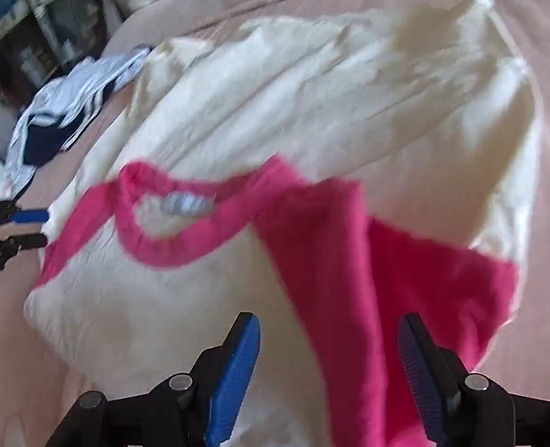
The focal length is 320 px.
**How far is pixel <168, 405> located from pixel <286, 402>? Give it in centimeters.**
9.1 cm.

**Can you tell me which is farther away, pixel <507, 65> or pixel <286, 402>?**
Pixel <507, 65>.

**What distance separates pixel <168, 405> from the camera? Give it in centimeters.**
6.7 cm.

**Measured from the camera, is pixel <412, 133> farther than pixel <500, 398>? Reply YES or NO.**
YES.

**Estimate how far from the lens pixel <406, 145> is. Give it in centimeters.**
18.9 cm.

**please estimate depth for pixel <178, 281>
Give it in centimeters.**
20.3 cm.

